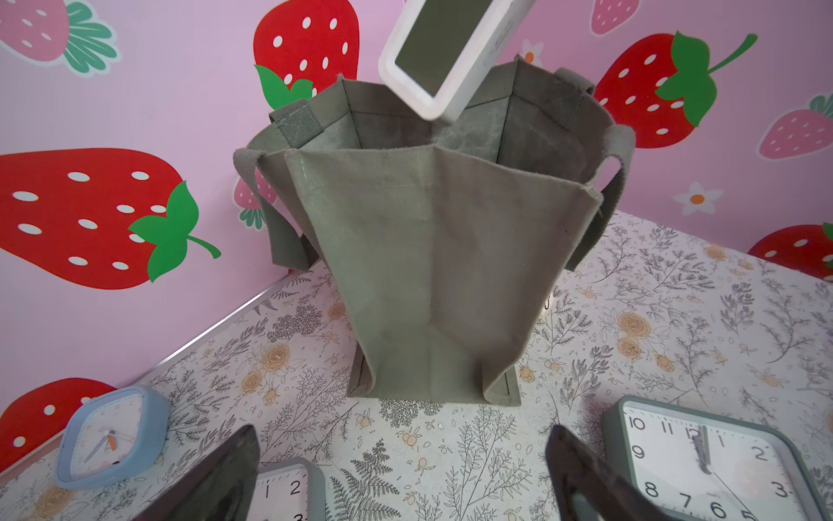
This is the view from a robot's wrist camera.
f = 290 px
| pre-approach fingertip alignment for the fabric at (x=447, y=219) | Right by 3 cm, then up by 3 cm |
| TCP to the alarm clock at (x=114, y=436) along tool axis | 16 cm |
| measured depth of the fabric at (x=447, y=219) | 19 cm |
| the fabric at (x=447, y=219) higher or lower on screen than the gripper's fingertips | Higher |
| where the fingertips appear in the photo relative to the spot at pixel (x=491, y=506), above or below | Above |
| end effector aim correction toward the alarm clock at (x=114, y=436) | Left by 35 cm, then down by 23 cm |
